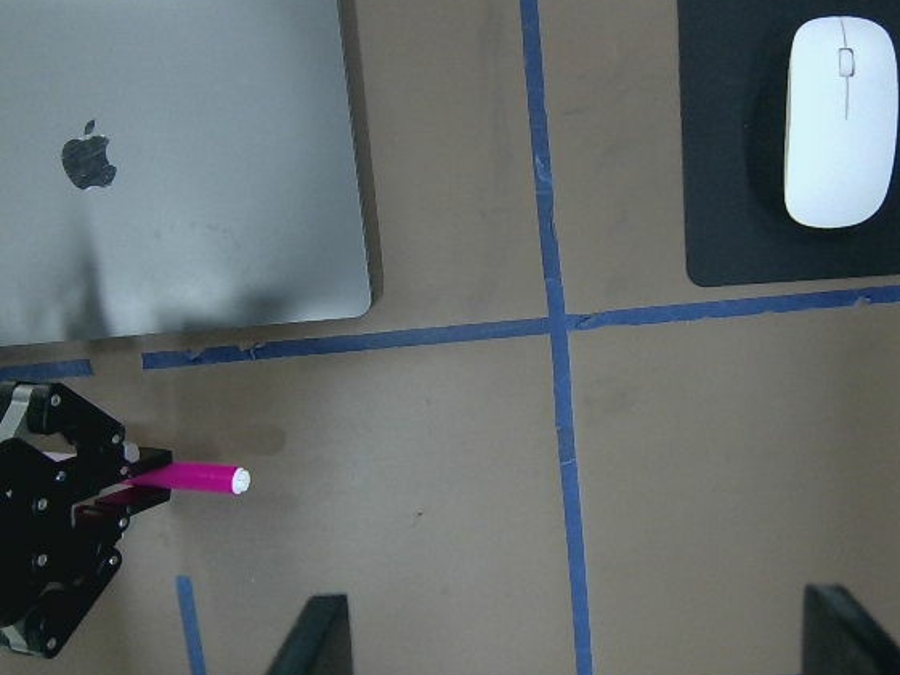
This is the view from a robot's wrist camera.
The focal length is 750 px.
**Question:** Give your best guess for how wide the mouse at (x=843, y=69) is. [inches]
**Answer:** For the mouse at (x=843, y=69), the width is 2.3 in.

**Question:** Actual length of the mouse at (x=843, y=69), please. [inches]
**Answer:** In real life, the mouse at (x=843, y=69) is about 4.4 in long.

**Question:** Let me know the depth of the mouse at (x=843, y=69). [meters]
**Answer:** The z-distance from the camera to the mouse at (x=843, y=69) is 0.393 m.

